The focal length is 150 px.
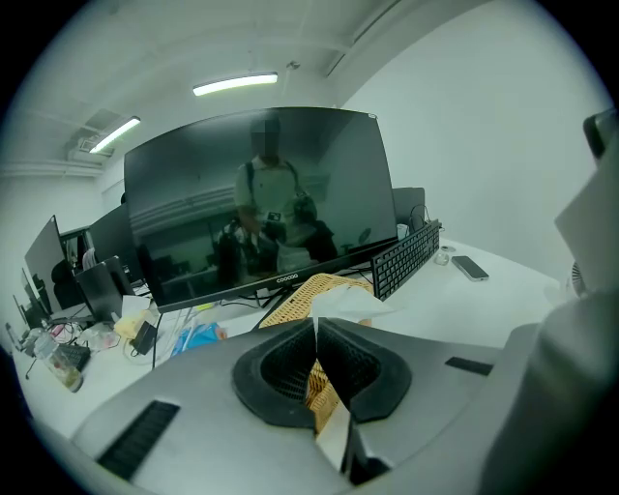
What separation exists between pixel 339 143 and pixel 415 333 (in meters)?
0.423

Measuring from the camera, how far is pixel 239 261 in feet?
0.848

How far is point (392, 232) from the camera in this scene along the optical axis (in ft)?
1.167

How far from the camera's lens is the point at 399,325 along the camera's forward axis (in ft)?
0.832

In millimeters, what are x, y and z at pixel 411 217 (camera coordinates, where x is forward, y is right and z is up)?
(480, 373, 113)

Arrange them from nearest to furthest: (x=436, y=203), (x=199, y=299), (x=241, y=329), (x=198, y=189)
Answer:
1. (x=198, y=189)
2. (x=199, y=299)
3. (x=241, y=329)
4. (x=436, y=203)

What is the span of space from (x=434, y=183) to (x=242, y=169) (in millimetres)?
800

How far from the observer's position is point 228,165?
0.223m

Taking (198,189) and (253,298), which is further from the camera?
(253,298)

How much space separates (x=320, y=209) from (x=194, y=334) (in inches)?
14.63

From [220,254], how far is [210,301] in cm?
10.3

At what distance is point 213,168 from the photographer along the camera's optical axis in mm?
216

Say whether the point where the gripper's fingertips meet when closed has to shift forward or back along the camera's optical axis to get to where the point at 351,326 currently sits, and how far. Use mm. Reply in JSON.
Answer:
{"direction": "back", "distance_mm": 21}

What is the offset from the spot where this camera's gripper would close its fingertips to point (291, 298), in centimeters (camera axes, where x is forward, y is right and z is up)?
(14.2, -4.5, -3.8)

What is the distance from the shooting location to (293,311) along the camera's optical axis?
8.66 inches

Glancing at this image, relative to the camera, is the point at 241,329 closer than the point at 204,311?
Yes

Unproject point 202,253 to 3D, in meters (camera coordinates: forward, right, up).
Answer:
(0.235, -0.204, -0.012)

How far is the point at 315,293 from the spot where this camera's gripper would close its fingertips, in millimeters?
149

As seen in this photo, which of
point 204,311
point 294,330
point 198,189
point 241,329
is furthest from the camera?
point 204,311

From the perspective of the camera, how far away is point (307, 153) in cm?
26.2

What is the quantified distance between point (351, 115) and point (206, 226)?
403 mm

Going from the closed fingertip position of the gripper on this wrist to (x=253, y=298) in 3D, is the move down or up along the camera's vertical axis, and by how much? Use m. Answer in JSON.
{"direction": "down", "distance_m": 0.090}

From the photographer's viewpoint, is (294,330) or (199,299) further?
(199,299)

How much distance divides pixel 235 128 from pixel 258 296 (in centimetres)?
41.9

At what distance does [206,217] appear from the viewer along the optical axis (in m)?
0.227

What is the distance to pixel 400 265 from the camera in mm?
341

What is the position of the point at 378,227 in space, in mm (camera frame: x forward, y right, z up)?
(340, 164, 48)
